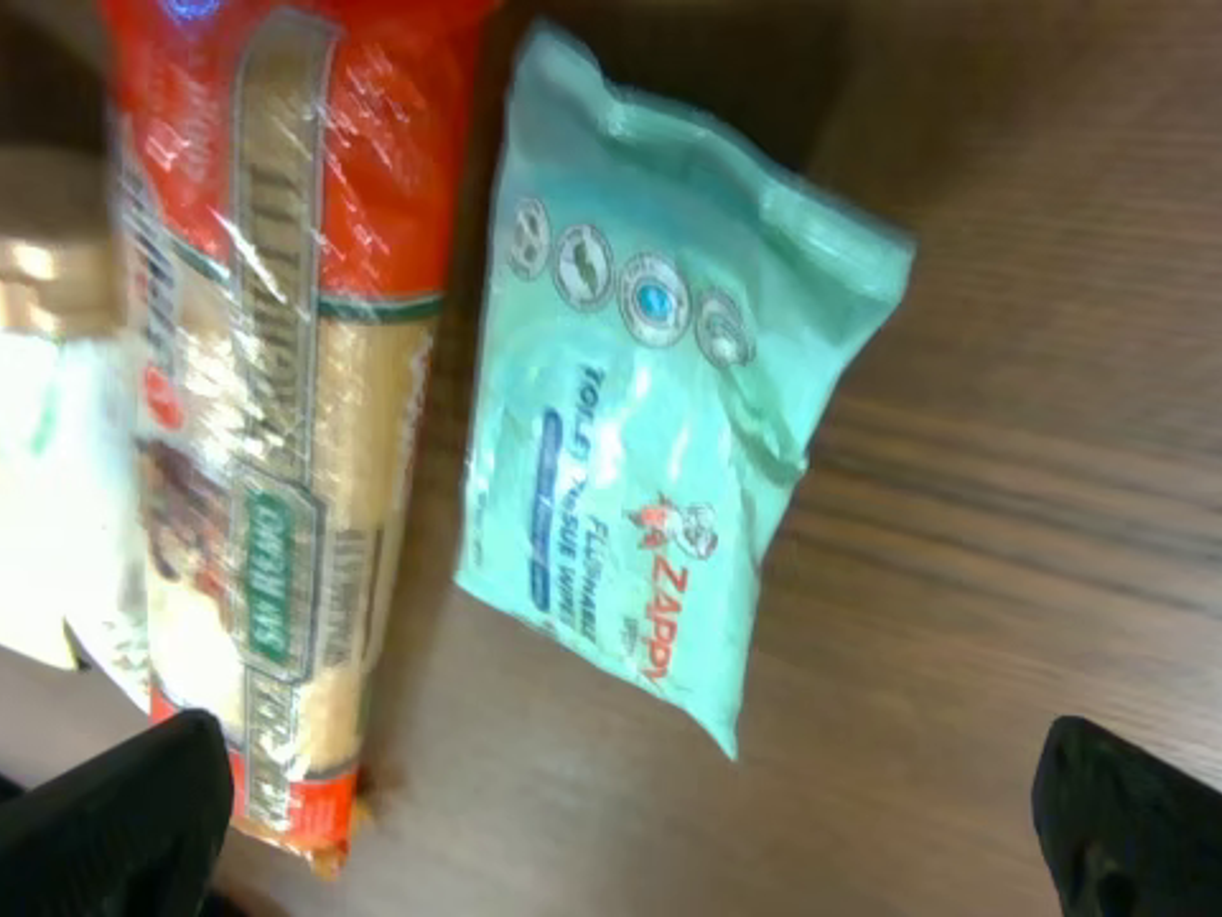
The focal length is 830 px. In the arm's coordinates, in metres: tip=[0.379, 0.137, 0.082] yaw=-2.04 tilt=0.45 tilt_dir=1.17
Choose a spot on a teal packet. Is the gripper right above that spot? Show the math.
Teal packet: at (696, 289)
Spot straight below the gripper: (828, 450)
Gap right in the image ≈ -0.017 m
Gap up in the image ≈ 0.040 m
Image right, in the arm's axes = (cos(yaw), sin(yaw)) = (cos(-2.04), sin(-2.04)) = (-0.452, -0.892)
Image up, in the arm's axes = (-sin(yaw), cos(yaw)) = (0.892, -0.452)
Move = gap right · image right + gap up · image up = -0.017 · (-0.452, -0.892) + 0.040 · (0.892, -0.452) = (0.043, -0.003) m
New position = tip + move = (0.379, 0.137) + (0.043, -0.003) = (0.422, 0.134) m
Length of the move = √(0.043² + (-0.003)²) = 0.043 m
Lined up (within 0.02 m)? 0.043 ≥ 0.02, so no
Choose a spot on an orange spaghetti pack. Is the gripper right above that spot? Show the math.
Orange spaghetti pack: at (288, 118)
Spot straight below the gripper: (828, 450)
Gap right in the image ≈ -0.094 m
Gap up in the image ≈ 0.062 m
Image right, in the arm's axes = (cos(yaw), sin(yaw)) = (cos(-2.04), sin(-2.04)) = (-0.452, -0.892)
Image up, in the arm's axes = (-sin(yaw), cos(yaw)) = (0.892, -0.452)
Move = gap right · image right + gap up · image up = -0.094 · (-0.452, -0.892) + 0.062 · (0.892, -0.452) = (0.098, 0.056) m
New position = tip + move = (0.379, 0.137) + (0.098, 0.056) = (0.477, 0.193) m
Length of the move = √(0.098² + 0.056²) = 0.113 m
Lined up (within 0.02 m)? 0.113 ≥ 0.02, so no
